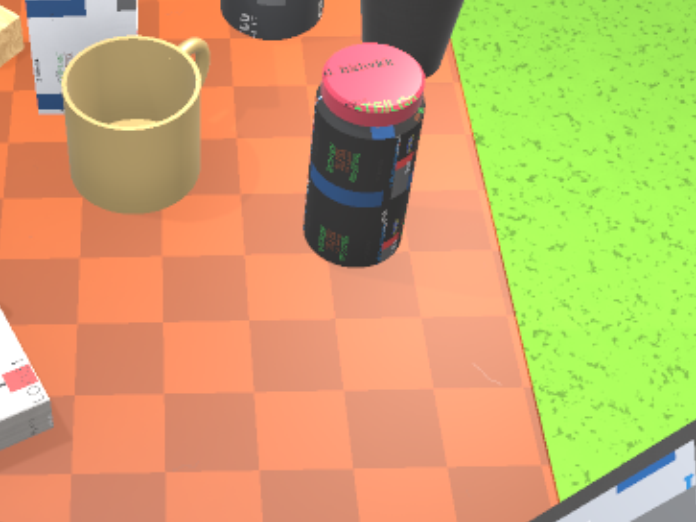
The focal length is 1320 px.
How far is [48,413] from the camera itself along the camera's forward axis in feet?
2.377

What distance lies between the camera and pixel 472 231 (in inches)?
33.94

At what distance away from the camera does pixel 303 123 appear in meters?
0.912

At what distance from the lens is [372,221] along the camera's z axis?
795 millimetres

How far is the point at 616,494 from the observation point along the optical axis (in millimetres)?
564

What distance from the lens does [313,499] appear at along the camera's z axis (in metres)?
0.726

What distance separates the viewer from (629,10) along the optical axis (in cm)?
209.6

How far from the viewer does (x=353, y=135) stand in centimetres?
74.1
